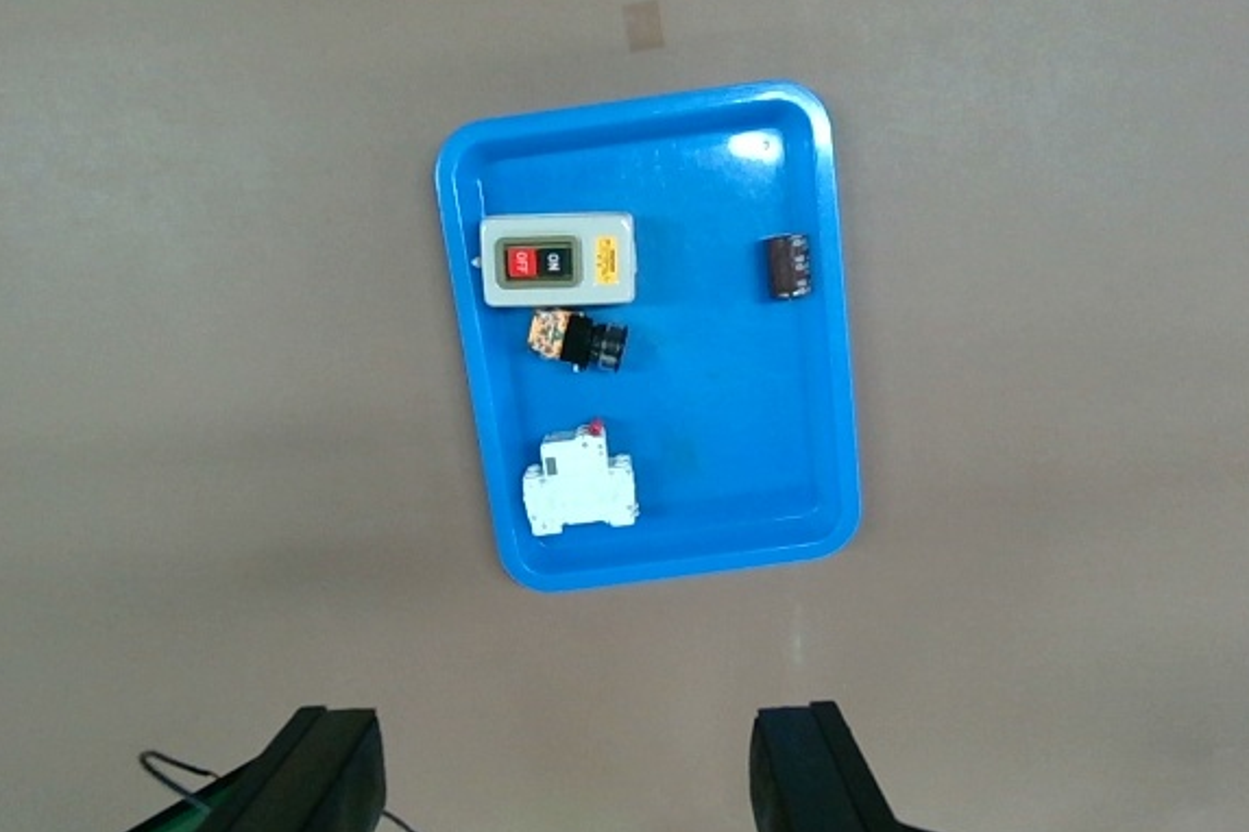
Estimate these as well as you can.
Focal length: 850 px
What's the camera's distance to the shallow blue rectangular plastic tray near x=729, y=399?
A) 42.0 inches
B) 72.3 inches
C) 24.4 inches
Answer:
C)
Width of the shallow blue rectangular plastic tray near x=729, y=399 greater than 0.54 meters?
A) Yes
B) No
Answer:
B)
